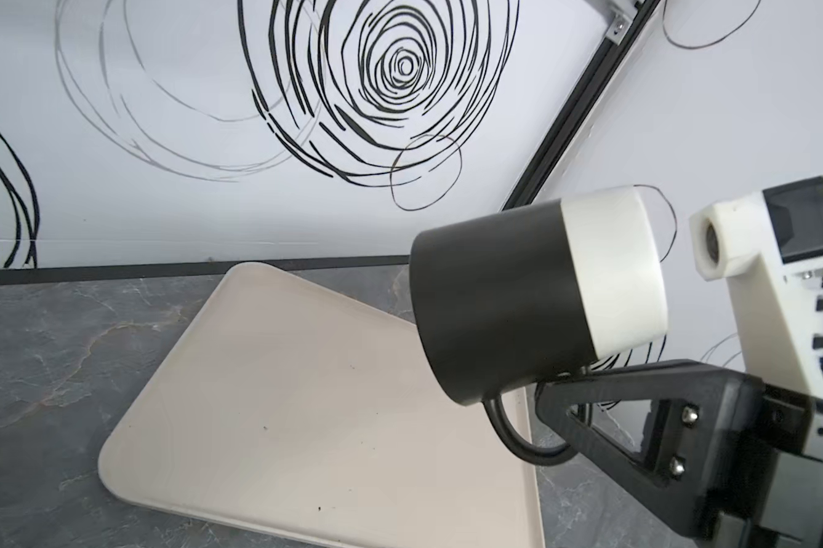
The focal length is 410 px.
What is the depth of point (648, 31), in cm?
58.8
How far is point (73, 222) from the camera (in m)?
0.380
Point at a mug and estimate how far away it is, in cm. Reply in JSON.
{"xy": [538, 288], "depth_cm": 17.2}
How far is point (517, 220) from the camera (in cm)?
18.2
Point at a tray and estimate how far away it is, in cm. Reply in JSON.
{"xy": [301, 416], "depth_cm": 39.1}
